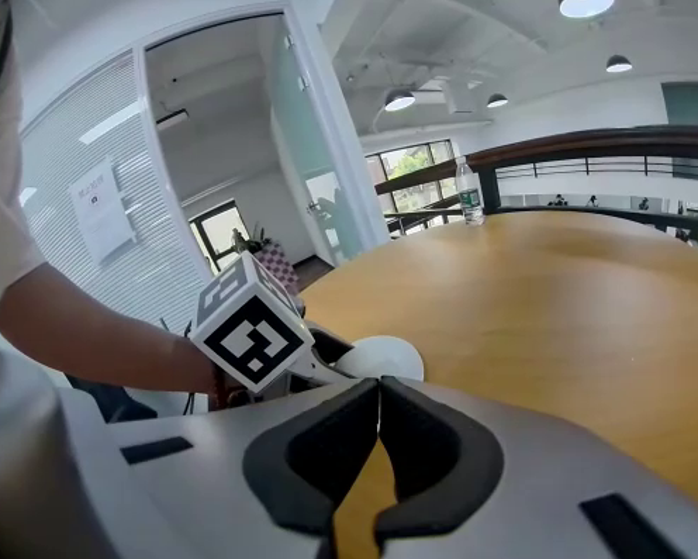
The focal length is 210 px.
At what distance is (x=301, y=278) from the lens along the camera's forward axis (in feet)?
12.053

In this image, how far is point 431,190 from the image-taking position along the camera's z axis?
16.967ft

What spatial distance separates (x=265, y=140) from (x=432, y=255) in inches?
163.15

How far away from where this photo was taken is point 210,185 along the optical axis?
3.263m

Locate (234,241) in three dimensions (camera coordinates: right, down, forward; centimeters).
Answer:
(-161.0, -51.2, 282.4)

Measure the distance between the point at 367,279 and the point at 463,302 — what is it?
284 mm

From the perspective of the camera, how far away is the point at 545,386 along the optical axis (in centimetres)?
14.3

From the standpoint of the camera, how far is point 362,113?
3.623 m

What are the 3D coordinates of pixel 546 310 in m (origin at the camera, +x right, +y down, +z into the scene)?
(0.265, 0.046, 0.213)

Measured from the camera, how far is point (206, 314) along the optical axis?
0.456 ft

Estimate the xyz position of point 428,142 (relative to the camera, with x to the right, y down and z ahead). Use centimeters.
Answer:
(209.3, -379.1, 491.2)

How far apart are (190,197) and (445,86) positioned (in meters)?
5.040

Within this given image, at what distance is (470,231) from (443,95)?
14.418ft

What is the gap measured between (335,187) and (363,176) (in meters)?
0.209

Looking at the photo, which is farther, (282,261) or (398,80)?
(398,80)

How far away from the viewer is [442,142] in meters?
5.054

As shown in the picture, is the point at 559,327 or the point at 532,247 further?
the point at 532,247

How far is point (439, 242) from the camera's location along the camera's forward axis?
1.948 feet

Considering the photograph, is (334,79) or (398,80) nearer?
(334,79)

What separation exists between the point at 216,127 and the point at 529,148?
443.9cm

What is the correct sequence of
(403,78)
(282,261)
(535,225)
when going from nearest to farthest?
(535,225) < (282,261) < (403,78)

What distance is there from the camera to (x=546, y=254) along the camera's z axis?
0.308 metres

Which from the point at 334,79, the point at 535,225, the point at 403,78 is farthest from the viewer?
the point at 403,78
